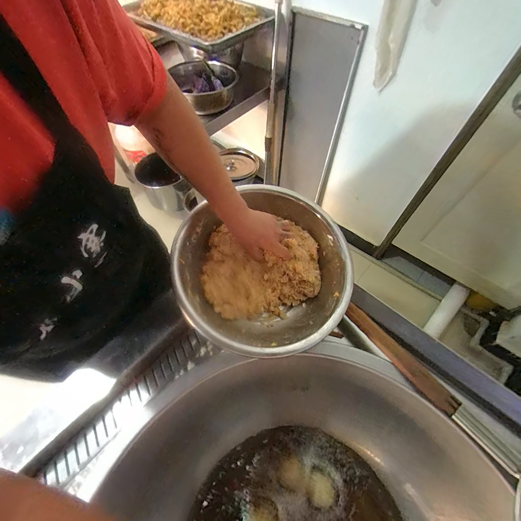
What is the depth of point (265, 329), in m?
0.485
